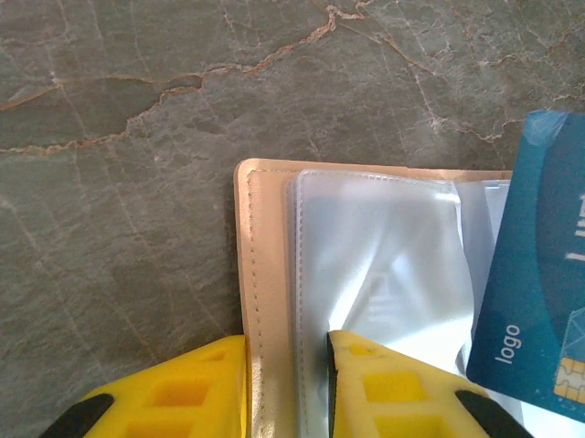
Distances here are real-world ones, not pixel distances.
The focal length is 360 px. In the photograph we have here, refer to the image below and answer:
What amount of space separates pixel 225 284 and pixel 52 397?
0.154 ft

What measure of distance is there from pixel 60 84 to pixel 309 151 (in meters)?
0.07

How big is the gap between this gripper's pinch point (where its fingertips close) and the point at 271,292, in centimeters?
1.7

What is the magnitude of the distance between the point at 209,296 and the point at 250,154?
0.04m

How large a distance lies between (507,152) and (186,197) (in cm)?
12.4

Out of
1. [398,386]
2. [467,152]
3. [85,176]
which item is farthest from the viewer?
[467,152]

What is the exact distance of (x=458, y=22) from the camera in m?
0.14

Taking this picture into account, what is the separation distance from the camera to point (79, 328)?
8.6 centimetres

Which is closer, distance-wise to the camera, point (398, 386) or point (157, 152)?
point (398, 386)

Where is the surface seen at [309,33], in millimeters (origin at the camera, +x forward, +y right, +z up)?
(119, 7, 62)

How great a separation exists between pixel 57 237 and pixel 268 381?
6.4cm

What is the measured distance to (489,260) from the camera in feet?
0.38

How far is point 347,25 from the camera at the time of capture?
125 millimetres

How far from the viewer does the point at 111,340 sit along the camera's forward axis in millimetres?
88

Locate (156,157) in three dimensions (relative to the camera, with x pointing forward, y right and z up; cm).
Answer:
(9.7, -3.6, 1.7)

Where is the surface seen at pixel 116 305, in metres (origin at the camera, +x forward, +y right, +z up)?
(0.089, -0.043, -0.021)

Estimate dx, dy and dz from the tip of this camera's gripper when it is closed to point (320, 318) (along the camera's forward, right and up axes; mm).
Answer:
(3, 8, 8)

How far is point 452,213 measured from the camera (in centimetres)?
11.4

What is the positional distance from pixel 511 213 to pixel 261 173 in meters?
0.07

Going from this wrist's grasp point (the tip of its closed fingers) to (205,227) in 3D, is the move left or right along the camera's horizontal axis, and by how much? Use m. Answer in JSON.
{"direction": "left", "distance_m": 0.024}

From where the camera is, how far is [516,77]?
5.87 inches

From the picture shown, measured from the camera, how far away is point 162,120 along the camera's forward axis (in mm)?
99

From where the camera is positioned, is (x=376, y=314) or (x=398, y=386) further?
(x=376, y=314)

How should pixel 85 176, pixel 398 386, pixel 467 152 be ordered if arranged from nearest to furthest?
pixel 398 386
pixel 85 176
pixel 467 152

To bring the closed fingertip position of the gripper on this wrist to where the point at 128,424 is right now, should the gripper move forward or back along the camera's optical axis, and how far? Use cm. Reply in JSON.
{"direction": "back", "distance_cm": 3.6}

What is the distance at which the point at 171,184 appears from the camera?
3.85 inches
